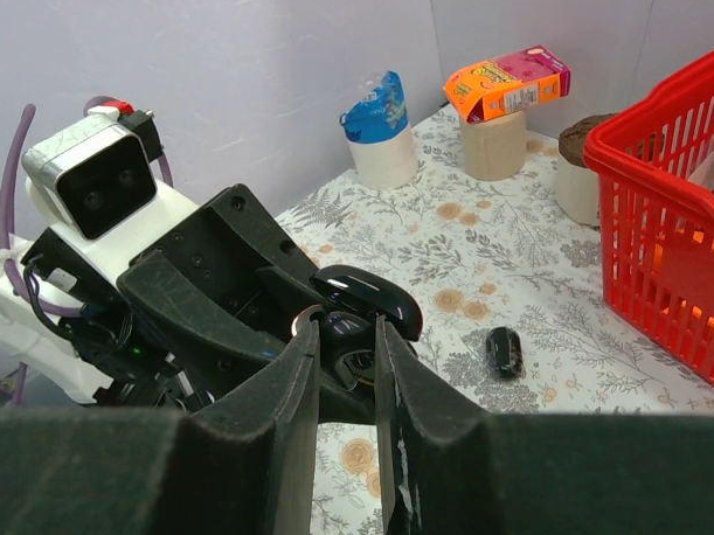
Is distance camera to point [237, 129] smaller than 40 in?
Yes.
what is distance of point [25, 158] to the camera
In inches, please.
From where the picture was taken, point [25, 158] is about 7.2 in away.
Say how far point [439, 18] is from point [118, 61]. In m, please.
The segment joining point [439, 18] and point [118, 61] has a length of 0.592 m.
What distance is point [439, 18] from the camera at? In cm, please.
In camera coordinates, point [439, 18] has a depth of 89.4 cm.
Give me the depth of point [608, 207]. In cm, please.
Along the camera's viewing axis, point [608, 207] is 44.0 cm out.
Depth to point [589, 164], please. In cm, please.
The camera is separated from point [589, 164] by 41.3 cm.
